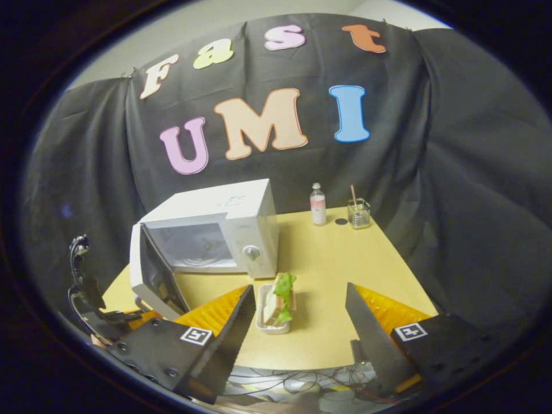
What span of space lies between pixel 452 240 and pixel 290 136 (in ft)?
3.229

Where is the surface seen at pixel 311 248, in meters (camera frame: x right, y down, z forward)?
(0.122, 0.165, 0.622)

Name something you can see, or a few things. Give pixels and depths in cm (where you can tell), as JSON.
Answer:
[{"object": "sandwich", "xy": [282, 296], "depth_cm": 32.9}, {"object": "microwave oven", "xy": [217, 230]}, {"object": "white tray", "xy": [264, 313]}]

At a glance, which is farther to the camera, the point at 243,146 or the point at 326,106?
the point at 243,146

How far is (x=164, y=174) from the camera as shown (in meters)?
0.868

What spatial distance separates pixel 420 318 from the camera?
0.206 ft

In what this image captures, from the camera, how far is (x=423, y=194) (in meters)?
0.752

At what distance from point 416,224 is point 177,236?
3.990ft

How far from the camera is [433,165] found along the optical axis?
63.7 cm

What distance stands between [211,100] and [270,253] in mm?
753

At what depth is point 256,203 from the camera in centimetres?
47.0

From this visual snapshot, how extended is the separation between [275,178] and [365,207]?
414mm

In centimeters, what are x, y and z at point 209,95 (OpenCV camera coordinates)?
(-31.6, -56.2, 64.7)

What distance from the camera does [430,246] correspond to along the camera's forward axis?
2.508 feet

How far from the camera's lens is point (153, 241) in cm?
51.2

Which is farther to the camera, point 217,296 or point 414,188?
point 414,188

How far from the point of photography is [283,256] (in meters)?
0.610

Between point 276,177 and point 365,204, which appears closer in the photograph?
point 365,204
